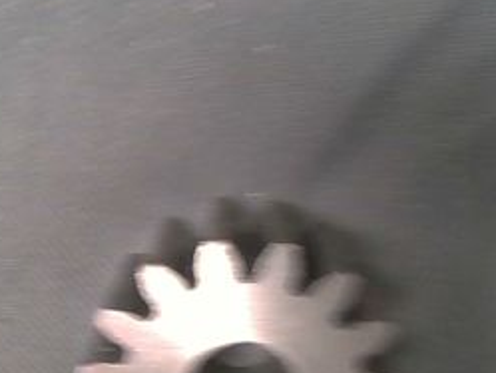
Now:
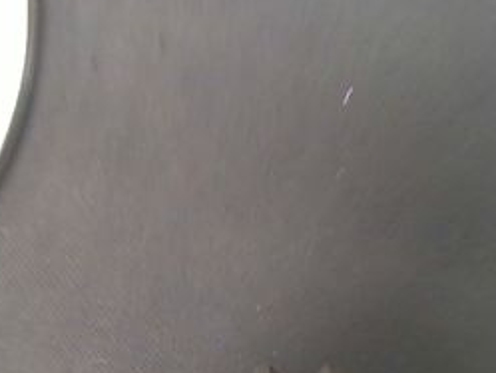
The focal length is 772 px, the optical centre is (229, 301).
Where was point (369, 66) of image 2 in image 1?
out of view
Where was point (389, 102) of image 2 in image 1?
out of view
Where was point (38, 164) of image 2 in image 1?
out of view
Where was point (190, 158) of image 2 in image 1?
out of view
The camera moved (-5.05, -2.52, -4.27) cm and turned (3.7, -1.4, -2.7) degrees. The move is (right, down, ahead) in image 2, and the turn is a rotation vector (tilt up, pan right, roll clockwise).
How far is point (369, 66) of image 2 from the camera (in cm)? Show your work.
Same point in image 1: out of view, so can't triangulate
Estimated depth ≈ 14.6 cm
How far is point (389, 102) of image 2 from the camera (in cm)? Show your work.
Same point in image 1: out of view, so can't triangulate
Estimated depth ≈ 14.8 cm
